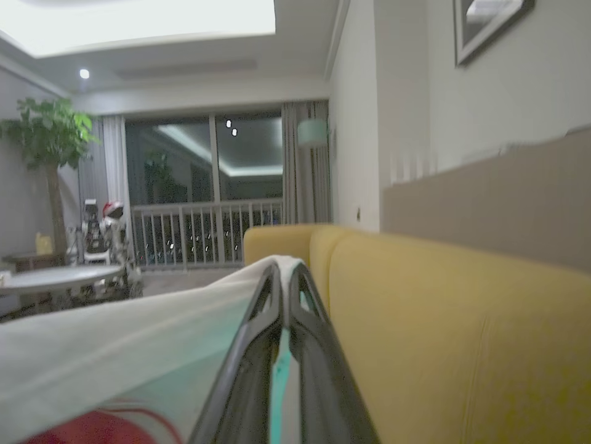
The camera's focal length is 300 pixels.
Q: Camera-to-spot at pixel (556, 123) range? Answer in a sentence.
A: In this image, the depth of the spot at pixel (556, 123) is roughly 82 centimetres.
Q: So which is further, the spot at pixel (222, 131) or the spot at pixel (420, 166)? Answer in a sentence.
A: Seen from the camera, of the spot at pixel (222, 131) and the spot at pixel (420, 166) the further one is the spot at pixel (222, 131).
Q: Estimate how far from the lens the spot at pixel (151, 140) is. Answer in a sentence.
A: In this image, the depth of the spot at pixel (151, 140) is roughly 325 centimetres.
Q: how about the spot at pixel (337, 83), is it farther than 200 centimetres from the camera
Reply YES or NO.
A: YES
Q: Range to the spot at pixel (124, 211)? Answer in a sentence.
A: The distance from the camera to the spot at pixel (124, 211) is 321 centimetres.
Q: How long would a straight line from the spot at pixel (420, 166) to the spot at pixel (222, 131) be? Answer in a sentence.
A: A string stretched from the spot at pixel (420, 166) to the spot at pixel (222, 131) would measure 232 centimetres.
